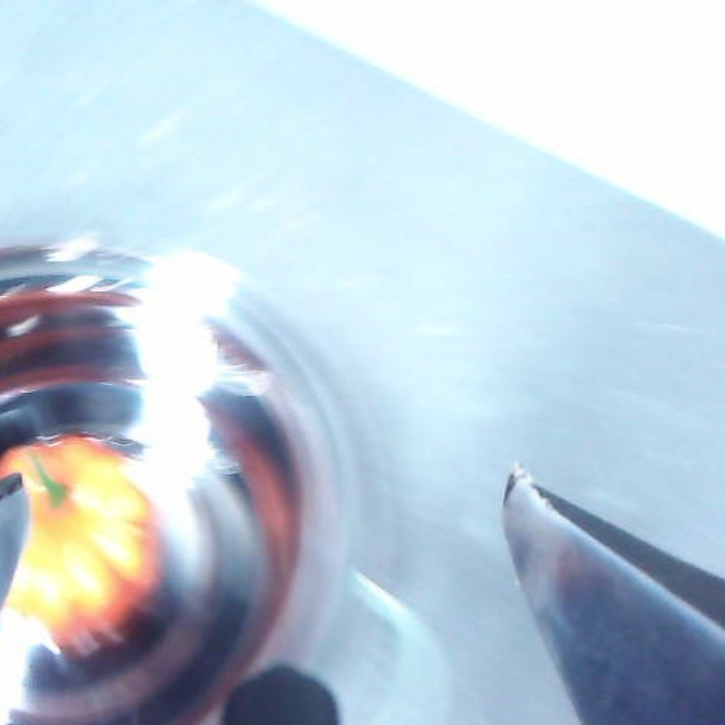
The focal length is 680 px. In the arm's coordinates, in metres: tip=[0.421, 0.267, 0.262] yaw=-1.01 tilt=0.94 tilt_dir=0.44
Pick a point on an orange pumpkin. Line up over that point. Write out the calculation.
Orange pumpkin: pixel (82, 530)
Where the gripper would land: (190, 657)
Offset right in the picture: about -0.049 m
Offset up in the picture: about 0.037 m
Picture right, in the arm's axes = (cos(yaw), sin(yaw)) = (cos(-1.01), sin(-1.01)) = (0.532, -0.847)
Picture up, in the arm's axes = (-sin(yaw), cos(yaw)) = (0.847, 0.532)
Move = offset right * picture right + offset up * picture up = -0.049 * (0.532, -0.847) + 0.037 * (0.847, 0.532) = (0.005, 0.061) m
New position = tip + move = (0.421, 0.267) + (0.005, 0.061) = (0.426, 0.328) m
Distance to move = sqrt(0.005^2 + 0.061^2) = 0.061 m
Lined up to begin with (within 0.02 m)? 0.061 >= 0.02, so no
